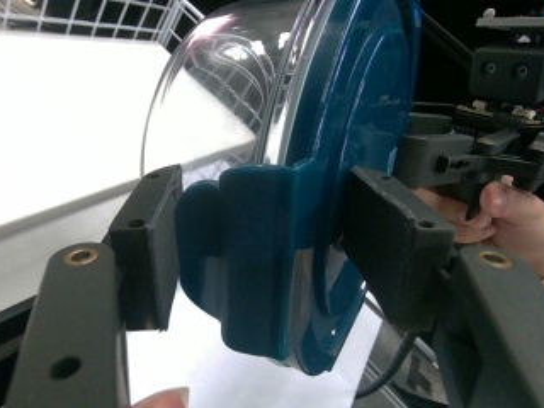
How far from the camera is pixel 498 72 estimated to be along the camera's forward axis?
0.785 feet

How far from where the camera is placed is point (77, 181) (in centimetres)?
42.5

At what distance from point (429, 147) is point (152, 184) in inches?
5.29

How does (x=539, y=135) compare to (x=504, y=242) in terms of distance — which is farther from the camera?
(x=504, y=242)

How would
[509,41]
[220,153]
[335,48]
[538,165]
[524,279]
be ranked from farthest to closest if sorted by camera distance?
1. [509,41]
2. [538,165]
3. [220,153]
4. [335,48]
5. [524,279]

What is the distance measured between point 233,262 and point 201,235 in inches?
0.50

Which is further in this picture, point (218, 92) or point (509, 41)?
point (509, 41)

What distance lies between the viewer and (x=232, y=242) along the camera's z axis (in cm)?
9.9

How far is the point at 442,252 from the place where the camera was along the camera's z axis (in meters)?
0.081

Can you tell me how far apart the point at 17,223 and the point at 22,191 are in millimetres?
41

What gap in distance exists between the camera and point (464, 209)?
9.87 inches

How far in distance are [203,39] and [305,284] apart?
0.100m

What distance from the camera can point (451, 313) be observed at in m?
0.075

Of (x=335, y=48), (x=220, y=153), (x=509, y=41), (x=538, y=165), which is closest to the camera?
(x=335, y=48)

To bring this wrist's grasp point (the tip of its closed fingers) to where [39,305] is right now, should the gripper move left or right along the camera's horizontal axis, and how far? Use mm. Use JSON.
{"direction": "left", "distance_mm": 34}

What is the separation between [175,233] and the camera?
0.105 m

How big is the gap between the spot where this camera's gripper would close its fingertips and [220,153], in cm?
2.1

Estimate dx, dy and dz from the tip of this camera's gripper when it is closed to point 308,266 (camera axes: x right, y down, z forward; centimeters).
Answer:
(1.5, 2.3, 0.1)

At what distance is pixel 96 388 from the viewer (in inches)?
1.78

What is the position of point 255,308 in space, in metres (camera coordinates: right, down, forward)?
(-0.005, 0.029, 0.103)

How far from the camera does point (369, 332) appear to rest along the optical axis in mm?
610

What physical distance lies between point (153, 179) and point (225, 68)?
0.163 feet

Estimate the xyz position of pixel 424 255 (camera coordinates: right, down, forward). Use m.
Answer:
(0.032, 0.011, 0.081)

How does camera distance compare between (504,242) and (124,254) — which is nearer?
(124,254)

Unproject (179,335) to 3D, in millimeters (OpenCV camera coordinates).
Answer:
(-103, 146, 402)

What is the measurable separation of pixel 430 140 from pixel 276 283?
0.117 m

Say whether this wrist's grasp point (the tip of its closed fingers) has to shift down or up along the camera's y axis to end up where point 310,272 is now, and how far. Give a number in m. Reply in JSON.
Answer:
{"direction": "down", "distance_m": 0.025}
